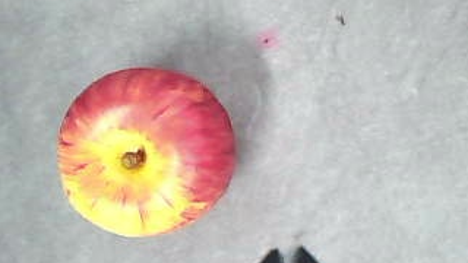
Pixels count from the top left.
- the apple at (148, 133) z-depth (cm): 26.9
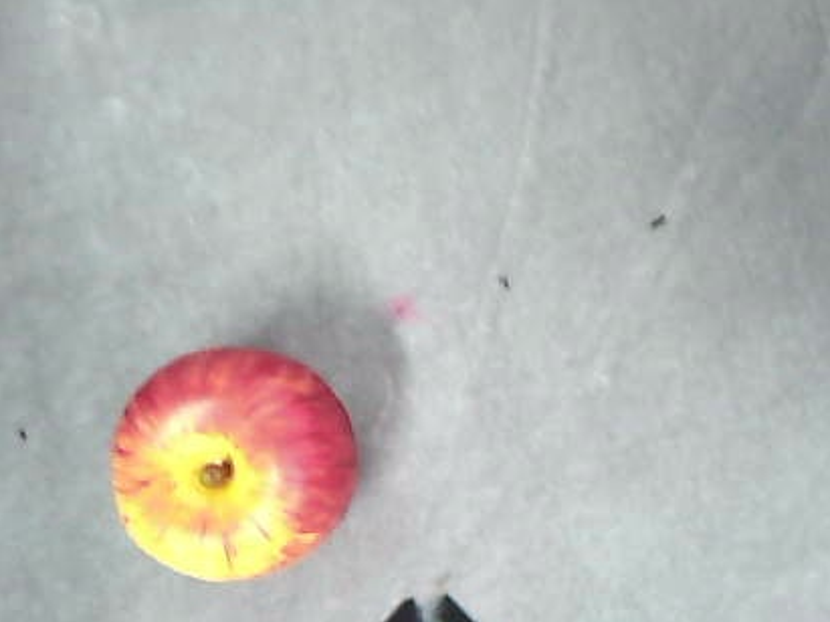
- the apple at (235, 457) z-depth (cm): 27.1
